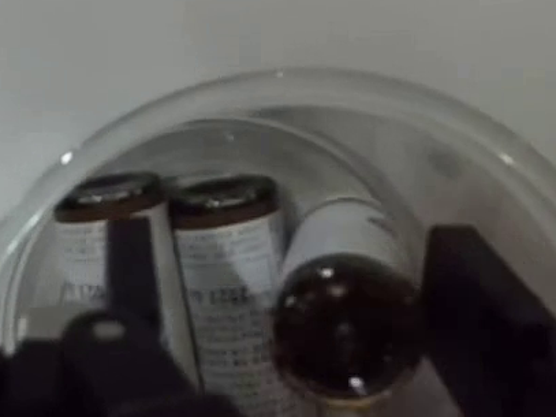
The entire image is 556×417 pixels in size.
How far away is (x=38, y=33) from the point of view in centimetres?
21.7

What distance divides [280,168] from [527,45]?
6.6 centimetres

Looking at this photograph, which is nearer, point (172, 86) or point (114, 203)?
point (114, 203)

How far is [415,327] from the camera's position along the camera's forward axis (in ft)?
0.595

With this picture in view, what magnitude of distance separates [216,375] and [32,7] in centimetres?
9.0

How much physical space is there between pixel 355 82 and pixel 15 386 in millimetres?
137

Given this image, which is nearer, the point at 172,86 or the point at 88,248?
the point at 88,248

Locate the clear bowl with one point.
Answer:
(305, 86)

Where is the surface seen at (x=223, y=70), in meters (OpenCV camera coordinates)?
(-0.013, -0.032, 0.229)

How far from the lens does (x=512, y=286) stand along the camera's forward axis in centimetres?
15.0

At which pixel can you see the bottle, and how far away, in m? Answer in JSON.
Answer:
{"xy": [349, 330], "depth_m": 0.185}

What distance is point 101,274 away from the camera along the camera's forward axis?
0.203 metres

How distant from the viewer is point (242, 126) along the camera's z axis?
22.9cm

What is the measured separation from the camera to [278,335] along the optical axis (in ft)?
0.620

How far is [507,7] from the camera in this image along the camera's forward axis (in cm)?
24.3

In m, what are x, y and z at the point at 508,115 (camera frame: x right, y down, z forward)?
(0.053, -0.022, 0.247)

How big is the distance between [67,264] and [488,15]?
0.373 ft

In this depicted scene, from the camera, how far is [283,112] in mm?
232
